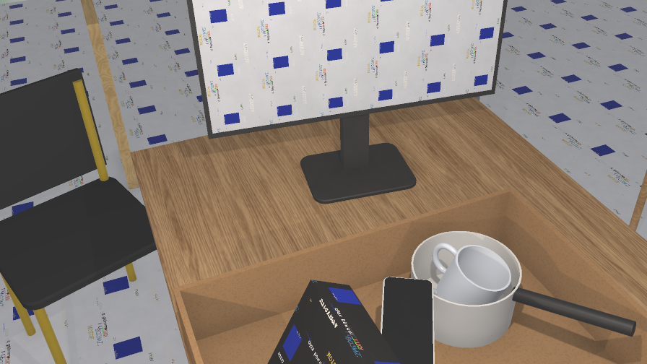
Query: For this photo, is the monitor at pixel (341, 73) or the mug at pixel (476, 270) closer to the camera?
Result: the mug
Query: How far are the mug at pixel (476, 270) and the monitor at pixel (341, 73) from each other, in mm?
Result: about 449mm
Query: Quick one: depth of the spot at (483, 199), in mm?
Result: about 1136mm
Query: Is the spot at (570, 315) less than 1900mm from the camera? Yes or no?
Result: yes
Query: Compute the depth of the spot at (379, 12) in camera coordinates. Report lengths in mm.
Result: about 1206mm
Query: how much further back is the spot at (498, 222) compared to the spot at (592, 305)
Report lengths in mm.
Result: about 170mm
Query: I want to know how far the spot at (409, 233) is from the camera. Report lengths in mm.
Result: about 1110mm
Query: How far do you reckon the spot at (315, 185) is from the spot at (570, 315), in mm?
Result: about 592mm
